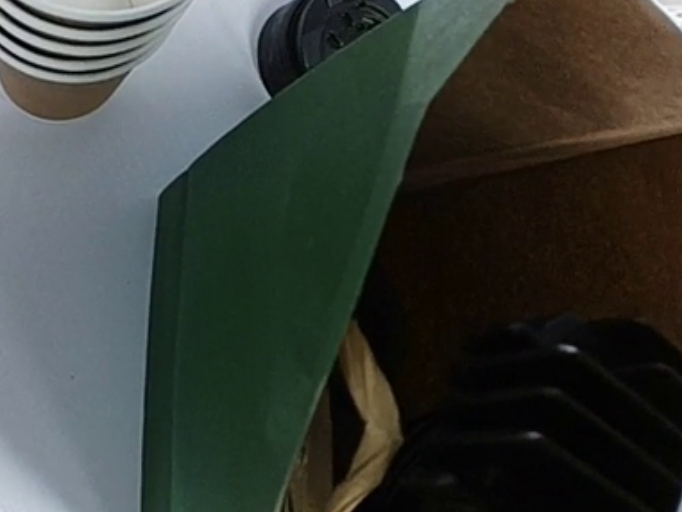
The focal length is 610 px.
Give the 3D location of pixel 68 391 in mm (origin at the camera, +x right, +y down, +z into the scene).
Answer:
(-134, 66, 274)

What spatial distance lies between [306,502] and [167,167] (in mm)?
259

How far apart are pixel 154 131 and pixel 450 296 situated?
17.7 cm

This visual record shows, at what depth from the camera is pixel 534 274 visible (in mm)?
218

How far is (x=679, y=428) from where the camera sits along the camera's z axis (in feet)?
0.184

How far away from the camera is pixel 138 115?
30.8cm

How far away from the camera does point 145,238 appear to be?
11.87 inches

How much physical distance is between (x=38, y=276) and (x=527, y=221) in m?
0.225

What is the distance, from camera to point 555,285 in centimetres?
21.1

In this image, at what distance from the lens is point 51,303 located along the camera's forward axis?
0.902 feet

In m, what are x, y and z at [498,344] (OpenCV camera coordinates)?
(0.019, 0.010, 0.070)

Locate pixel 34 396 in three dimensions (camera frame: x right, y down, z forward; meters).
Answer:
(-0.149, 0.068, 0.265)

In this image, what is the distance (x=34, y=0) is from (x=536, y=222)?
18.3 cm

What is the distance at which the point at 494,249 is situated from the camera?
0.231 meters

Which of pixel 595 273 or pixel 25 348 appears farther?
pixel 25 348

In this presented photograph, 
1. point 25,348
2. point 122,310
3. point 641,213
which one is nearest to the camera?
point 641,213

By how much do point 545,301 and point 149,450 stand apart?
19.8cm

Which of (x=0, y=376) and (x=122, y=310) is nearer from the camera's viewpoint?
(x=0, y=376)

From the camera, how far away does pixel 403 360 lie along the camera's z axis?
0.913 feet

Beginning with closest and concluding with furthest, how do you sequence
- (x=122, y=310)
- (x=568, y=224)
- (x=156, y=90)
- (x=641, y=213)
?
(x=641, y=213)
(x=568, y=224)
(x=122, y=310)
(x=156, y=90)

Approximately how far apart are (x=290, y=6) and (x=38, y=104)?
15.1cm

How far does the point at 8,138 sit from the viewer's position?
0.893 feet
